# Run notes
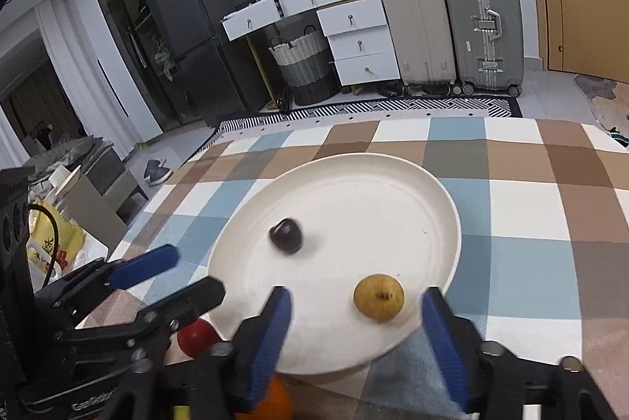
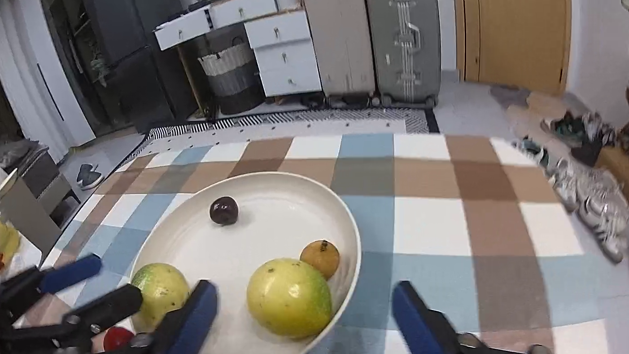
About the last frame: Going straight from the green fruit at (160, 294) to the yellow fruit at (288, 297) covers 89 mm.
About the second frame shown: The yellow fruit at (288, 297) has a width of 53 mm.
